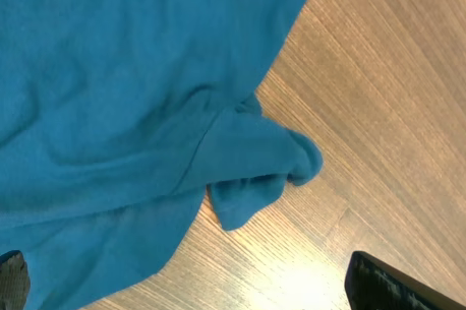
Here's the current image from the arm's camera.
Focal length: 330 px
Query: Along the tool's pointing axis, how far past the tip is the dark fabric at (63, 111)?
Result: about 128 mm
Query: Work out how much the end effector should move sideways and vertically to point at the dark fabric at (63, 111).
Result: 80 mm to the left and 3 mm up
